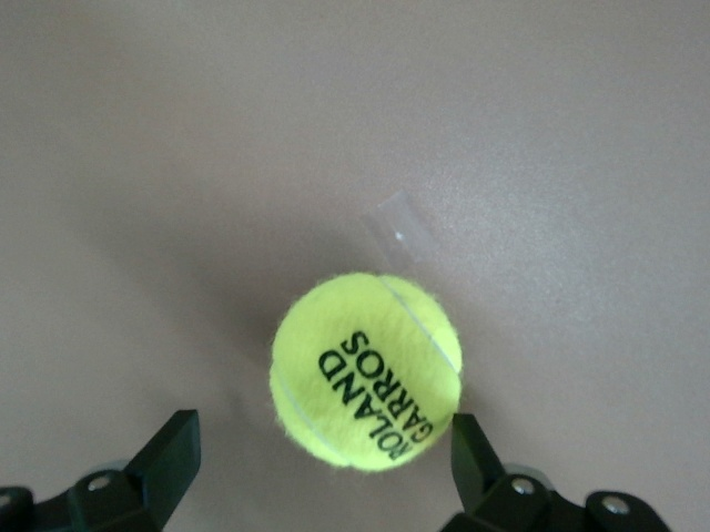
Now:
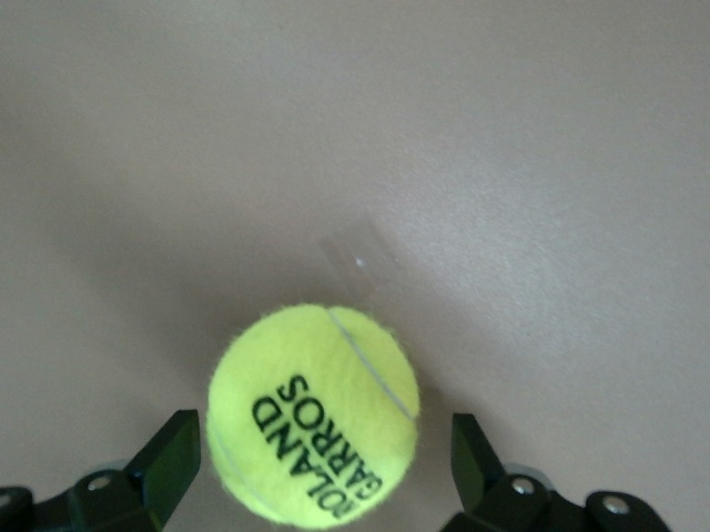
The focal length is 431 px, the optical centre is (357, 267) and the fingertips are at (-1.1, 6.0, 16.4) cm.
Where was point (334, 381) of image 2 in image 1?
[391, 337]
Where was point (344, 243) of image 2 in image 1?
[384, 218]
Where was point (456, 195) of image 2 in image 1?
[489, 172]
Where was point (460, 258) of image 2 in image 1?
[494, 231]
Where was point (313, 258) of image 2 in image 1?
[355, 233]
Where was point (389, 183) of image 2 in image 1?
[426, 162]
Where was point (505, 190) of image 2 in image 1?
[536, 166]
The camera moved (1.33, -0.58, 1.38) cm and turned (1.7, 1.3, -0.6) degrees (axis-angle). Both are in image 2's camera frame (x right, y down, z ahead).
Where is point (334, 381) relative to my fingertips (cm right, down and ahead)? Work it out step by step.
Match in image 1: (391, 337)
Lens distortion: small
Corrected for the turn = (391, 337) rotated by (-1.7, -1.3, 0.6) degrees = (381, 350)
Shift in x = 381 − 334 = 47 px
Pixels from centre = 381 − 357 = 24 px
Depth = (focal length × move right − pixels from centre × move ahead) ÷ shift = (431 × 1.33 − 24 × 1.38) ÷ 47 = (573.23 − 33.12) ÷ 47 = 540.11 ÷ 47 = 11.5 cm
Right of the camera = (x − centre x) × depth ÷ focal length = (334 − 357) × 11.5 ÷ 431 = -0.6 cm
Down from the camera = (y − centre y) × depth ÷ focal length = (381 − 267) × 11.5 ÷ 431 = 3.0 cm
Offset = (right, down, depth) − fingertips = (-0.6, 3.0, 11.5) − (-1.1, 6.0, 16.4) = (0.5, -3.0, -4.9) cm
Between the fingers? no
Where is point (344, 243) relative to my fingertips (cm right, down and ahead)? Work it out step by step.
Match in image 1: (384, 218)
Lens distortion: small
Corrected for the turn = (384, 218) rotated by (-1.7, -1.3, 0.6) degrees = (375, 231)
Shift in x = 375 − 344 = 31 px
Pixels from centre = 375 − 357 = 18 px
Depth = (focal length × move right − pixels from centre × move ahead) ÷ shift = (431 × 1.33 − 18 × 1.38) ÷ 31 = (573.23 − 24.84) ÷ 31 = 548.39 ÷ 31 = 17.7 cm
Right of the camera = (x − centre x) × depth ÷ focal length = (344 − 357) × 17.7 ÷ 431 = -0.5 cm
Down from the camera = (y − centre y) × depth ÷ focal length = (243 − 267) × 17.7 ÷ 431 = -1.0 cm
Offset = (right, down, depth) − fingertips = (-0.5, -1.0, 17.7) − (-1.1, 6.0, 16.4) = (0.6, -7.0, 1.3) cm
Between the fingers? no
